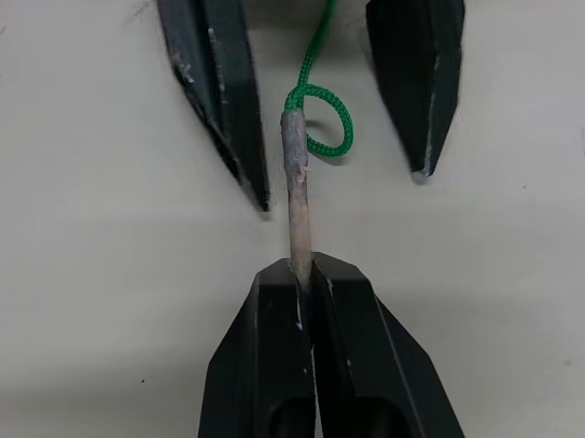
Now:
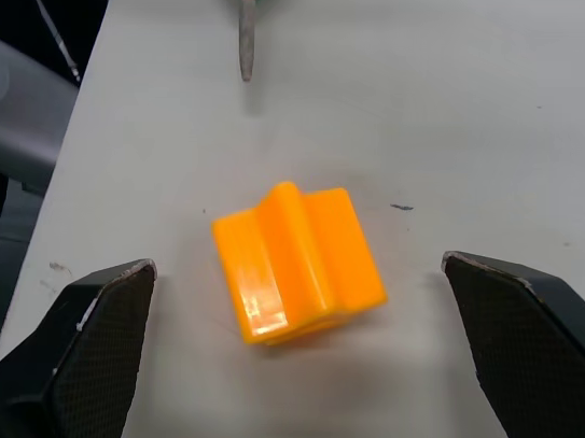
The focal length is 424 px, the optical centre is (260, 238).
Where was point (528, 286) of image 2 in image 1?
on the gripper
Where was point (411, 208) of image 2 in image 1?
hidden
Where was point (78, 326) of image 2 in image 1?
on the gripper
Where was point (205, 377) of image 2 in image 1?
out of view
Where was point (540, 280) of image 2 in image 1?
on the gripper
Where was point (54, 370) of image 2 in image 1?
on the gripper
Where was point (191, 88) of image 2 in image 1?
[108, 187]
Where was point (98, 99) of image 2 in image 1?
out of view
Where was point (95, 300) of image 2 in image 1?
on the gripper
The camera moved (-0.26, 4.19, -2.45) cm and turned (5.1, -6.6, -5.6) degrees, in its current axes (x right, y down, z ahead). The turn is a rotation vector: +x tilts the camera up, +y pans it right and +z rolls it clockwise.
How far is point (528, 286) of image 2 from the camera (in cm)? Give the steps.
In image 1: it moves with the camera, so can't triangulate
Estimated depth ≈ 7.2 cm
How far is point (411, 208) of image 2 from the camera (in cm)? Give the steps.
In image 1: hidden, so can't triangulate
Estimated depth ≈ 11.9 cm
